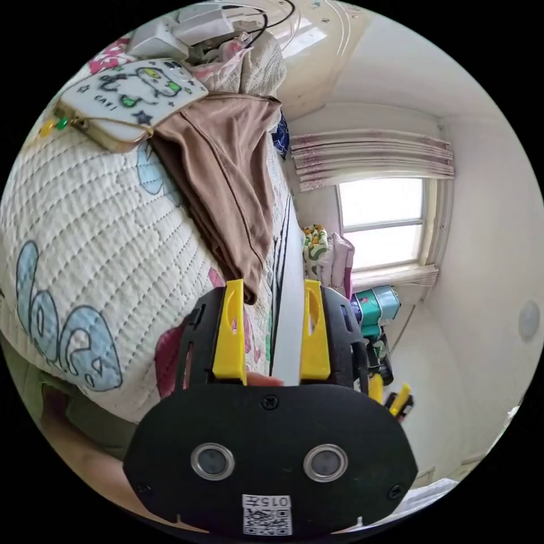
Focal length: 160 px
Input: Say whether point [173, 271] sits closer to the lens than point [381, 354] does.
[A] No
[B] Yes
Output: [B] Yes
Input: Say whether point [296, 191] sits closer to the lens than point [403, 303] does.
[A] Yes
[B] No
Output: [A] Yes
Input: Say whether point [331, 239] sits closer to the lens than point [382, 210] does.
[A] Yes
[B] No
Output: [A] Yes
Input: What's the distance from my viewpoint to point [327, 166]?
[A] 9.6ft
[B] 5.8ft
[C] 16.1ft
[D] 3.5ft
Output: [B] 5.8ft
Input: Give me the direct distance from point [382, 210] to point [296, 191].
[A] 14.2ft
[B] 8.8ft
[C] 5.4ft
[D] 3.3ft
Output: [C] 5.4ft
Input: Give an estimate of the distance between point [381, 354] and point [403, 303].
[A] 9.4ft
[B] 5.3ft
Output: [B] 5.3ft
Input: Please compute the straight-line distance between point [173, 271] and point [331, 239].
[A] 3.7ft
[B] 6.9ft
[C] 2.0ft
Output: [B] 6.9ft
